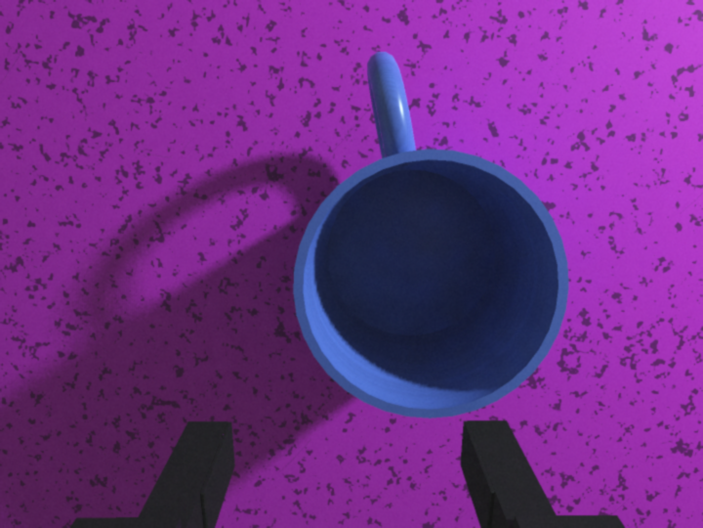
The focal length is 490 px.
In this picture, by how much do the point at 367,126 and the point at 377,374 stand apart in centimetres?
11.1

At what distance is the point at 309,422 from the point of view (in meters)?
0.24

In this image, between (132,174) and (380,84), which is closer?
(380,84)

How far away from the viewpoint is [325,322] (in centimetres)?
17.6

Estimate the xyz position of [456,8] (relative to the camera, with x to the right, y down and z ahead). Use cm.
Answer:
(4.5, -11.0, 21.2)

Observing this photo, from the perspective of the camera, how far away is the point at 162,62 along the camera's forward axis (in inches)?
8.71

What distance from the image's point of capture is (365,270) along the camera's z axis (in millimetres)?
227

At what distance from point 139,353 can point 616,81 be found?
0.830 feet

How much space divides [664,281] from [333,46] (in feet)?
0.60

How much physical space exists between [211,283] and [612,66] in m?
0.20

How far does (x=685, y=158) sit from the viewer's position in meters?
0.22

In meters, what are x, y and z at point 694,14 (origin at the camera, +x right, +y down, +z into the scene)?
(0.145, -0.105, 0.208)

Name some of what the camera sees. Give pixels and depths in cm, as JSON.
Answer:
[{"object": "mug", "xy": [429, 273], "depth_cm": 22.6}]

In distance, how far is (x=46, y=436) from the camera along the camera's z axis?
0.826 feet

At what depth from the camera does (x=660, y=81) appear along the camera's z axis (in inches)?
8.36

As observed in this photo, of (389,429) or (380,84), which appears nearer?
(380,84)

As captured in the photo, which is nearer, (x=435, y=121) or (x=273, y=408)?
(x=435, y=121)

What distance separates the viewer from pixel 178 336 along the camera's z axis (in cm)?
24.0
